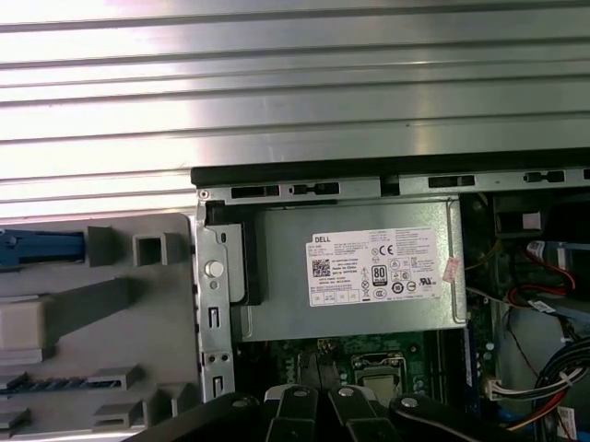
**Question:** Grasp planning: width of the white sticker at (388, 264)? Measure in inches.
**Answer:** 1.6 inches.

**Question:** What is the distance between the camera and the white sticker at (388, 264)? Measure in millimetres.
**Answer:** 215 millimetres.

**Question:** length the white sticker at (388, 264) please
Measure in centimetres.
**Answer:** 7.7 centimetres.

